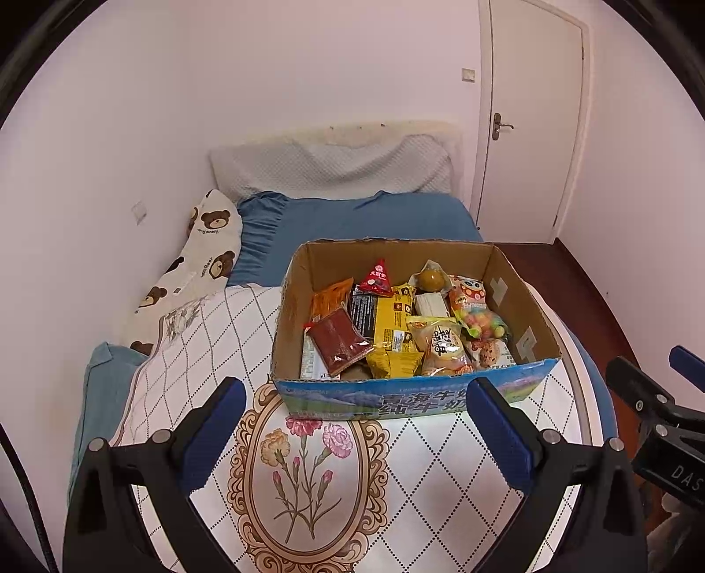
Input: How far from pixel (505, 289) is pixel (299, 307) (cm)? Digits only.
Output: 31.9
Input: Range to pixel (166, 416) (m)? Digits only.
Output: 0.321
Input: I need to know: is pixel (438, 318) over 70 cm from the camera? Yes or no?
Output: no
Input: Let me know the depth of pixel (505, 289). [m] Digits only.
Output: 0.384
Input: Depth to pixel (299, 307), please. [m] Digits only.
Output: 0.379
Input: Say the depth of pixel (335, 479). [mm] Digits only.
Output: 268
